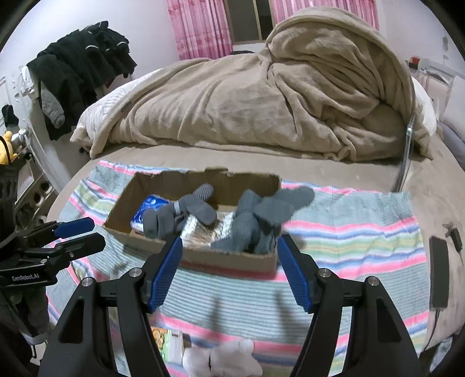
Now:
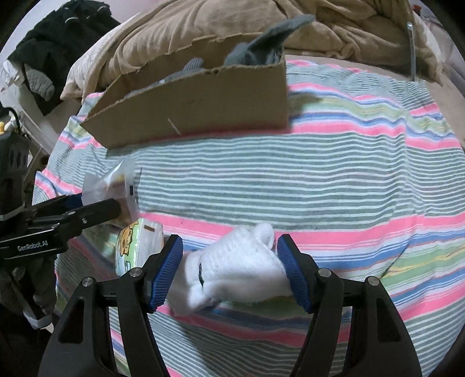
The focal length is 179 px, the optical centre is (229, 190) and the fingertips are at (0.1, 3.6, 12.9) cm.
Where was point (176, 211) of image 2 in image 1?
[190, 322]
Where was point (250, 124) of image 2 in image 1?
[247, 270]
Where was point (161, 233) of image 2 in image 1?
[181, 336]
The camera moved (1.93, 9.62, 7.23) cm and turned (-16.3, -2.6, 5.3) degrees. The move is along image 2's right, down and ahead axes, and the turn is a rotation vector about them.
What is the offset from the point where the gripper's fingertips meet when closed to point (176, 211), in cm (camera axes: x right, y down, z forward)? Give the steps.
Match in image 1: (190, 322)
Lens distortion: too large to triangulate
Estimated depth: about 14.9 cm
Right of the camera: about -4.6 cm
Down from the camera: about 1.9 cm
Offset = (right, down, depth) - fingertips = (-4.6, 1.9, 14.9) - (0.1, 3.6, 12.9) = (-4.7, -1.7, 2.0) cm
Would the fingertips close on that exact spot? no
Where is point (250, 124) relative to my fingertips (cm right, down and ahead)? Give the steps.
Match in image 1: (247, 270)
Lens distortion: too large to triangulate
Estimated depth: about 15.5 cm
Right of the camera: about 1.9 cm
Down from the camera: about -6.0 cm
Offset = (right, down, depth) - fingertips = (1.9, -6.0, 15.5) - (0.1, 3.6, 12.9) = (1.8, -9.6, 2.6) cm
Would the fingertips close on that exact spot? no
